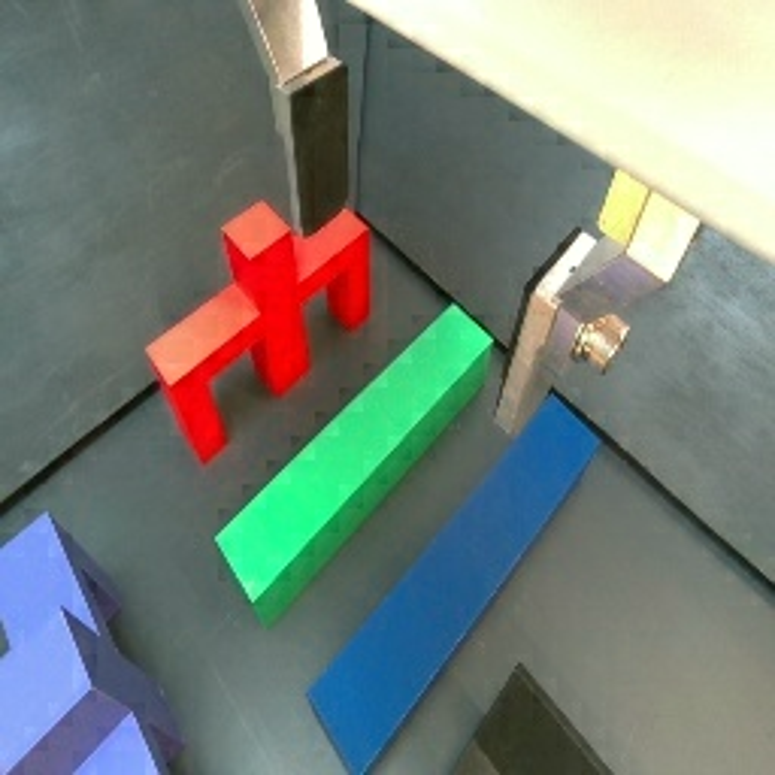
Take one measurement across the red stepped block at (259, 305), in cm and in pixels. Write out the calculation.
True size ≈ 15.6 cm
Opposite edges: (165, 392), (355, 218)
Apparent size = √((355 - 165)² + (392 - 218)²) = 258 px
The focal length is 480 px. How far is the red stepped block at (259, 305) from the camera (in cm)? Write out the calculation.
Depth = focal length × true size / apparent size = 480 × 15.6 / 258 = 29.0 cm
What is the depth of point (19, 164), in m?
0.30
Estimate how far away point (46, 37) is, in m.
0.30
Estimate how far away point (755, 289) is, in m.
0.29
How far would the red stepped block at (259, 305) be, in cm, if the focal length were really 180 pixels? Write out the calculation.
Depth = focal length × true size / apparent size = 180 × 15.6 / 258 = 10.9 cm
